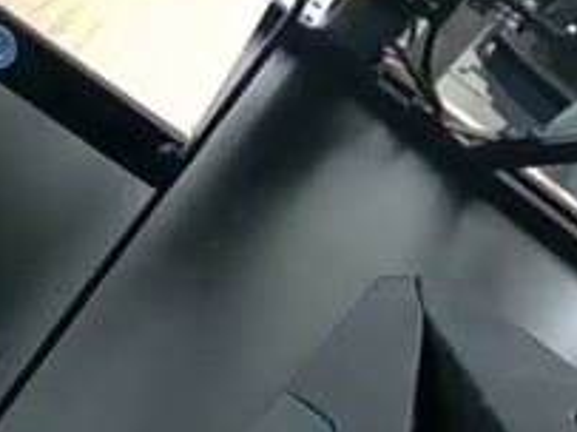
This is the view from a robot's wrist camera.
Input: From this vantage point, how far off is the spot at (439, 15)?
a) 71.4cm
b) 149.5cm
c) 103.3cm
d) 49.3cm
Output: a
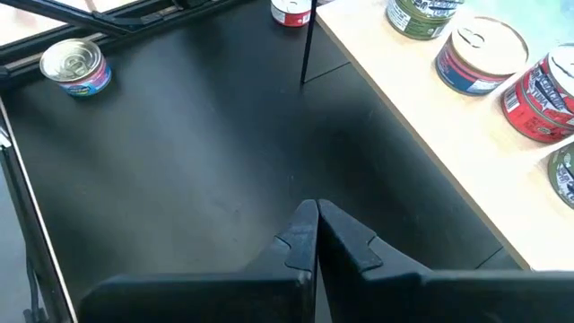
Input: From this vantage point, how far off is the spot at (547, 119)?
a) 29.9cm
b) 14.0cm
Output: a
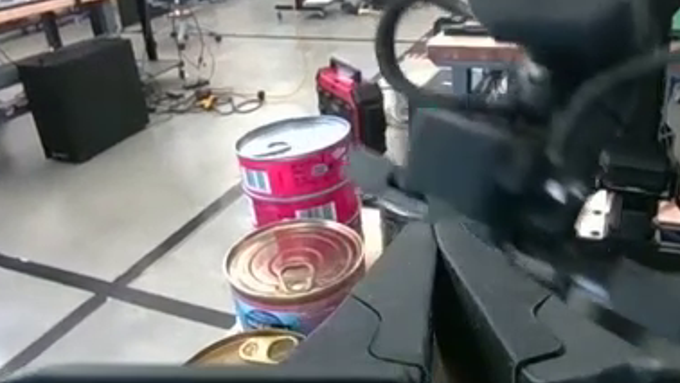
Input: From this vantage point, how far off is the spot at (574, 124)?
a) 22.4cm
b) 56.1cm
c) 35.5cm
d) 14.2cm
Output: a
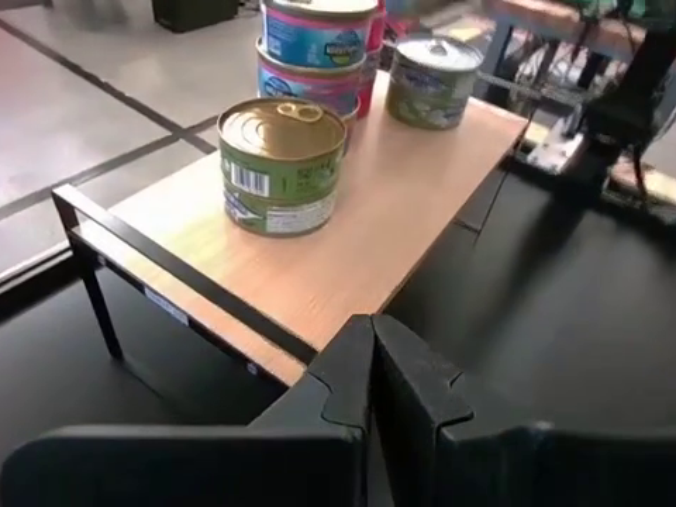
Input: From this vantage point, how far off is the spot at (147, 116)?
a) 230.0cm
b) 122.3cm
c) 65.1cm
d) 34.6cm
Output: a
